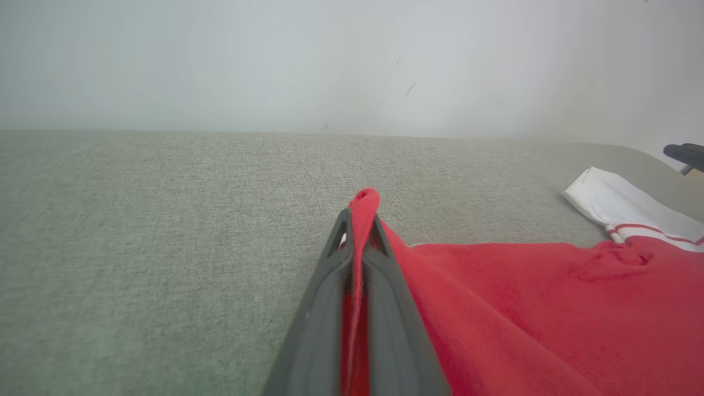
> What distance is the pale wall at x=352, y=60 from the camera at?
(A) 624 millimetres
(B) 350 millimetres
(B)
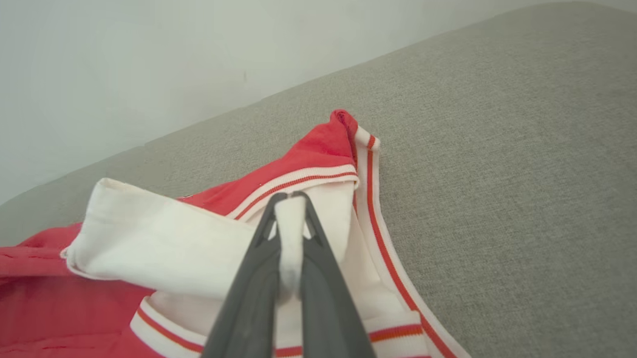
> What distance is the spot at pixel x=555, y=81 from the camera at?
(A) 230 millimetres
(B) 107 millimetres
(A)
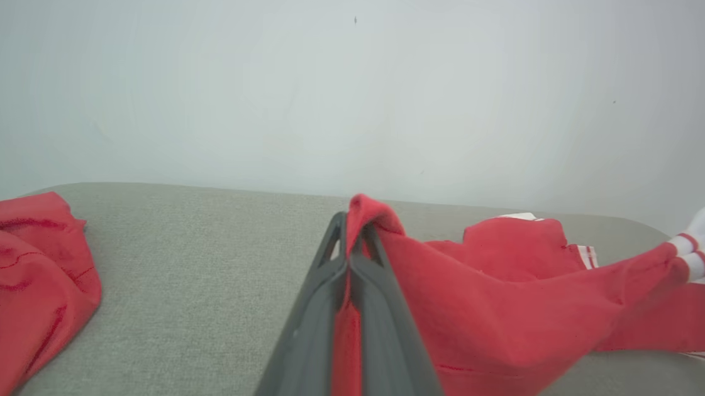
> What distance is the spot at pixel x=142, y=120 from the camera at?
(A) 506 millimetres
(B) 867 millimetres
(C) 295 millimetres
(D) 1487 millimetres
(A)
